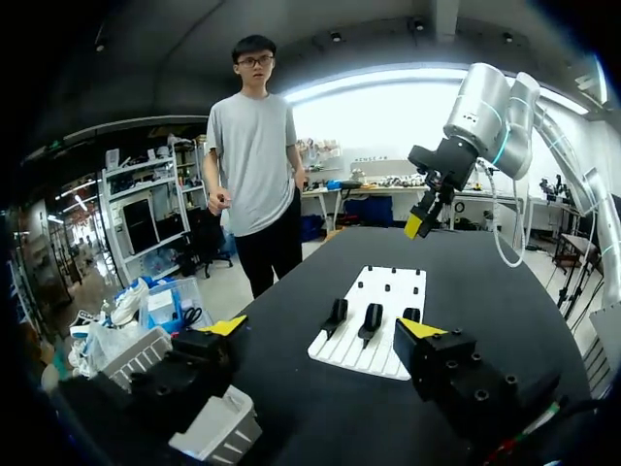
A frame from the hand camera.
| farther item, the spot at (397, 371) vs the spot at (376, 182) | The spot at (376, 182). |
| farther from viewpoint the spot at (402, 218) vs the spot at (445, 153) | The spot at (402, 218). |
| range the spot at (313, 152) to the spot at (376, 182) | 4ft. |
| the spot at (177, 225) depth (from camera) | 8ft. |
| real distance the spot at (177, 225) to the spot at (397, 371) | 10ft. |
